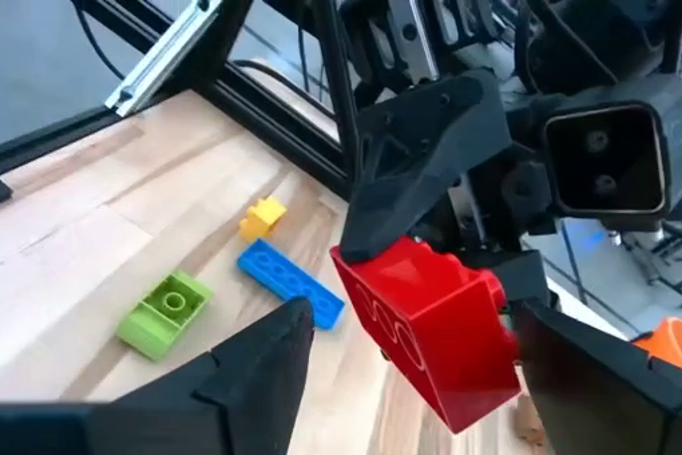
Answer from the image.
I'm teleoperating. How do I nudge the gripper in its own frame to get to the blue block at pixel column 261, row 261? In the end effector's own frame, reaching the blue block at pixel column 261, row 261 takes a move of 104 mm to the left, 85 mm down and 236 mm forward.
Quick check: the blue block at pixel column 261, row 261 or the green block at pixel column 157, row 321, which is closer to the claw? The nearer one: the green block.
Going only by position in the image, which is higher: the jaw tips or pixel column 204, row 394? In the image, the jaw tips appear higher than pixel column 204, row 394.
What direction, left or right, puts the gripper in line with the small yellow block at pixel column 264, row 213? Left, judging by the image.
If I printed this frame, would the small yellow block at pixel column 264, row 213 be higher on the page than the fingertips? Yes.
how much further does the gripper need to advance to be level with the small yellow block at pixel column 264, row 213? Close to 265 mm.
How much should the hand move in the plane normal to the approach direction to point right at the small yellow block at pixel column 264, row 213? Move 105 mm to the left and 52 mm down.
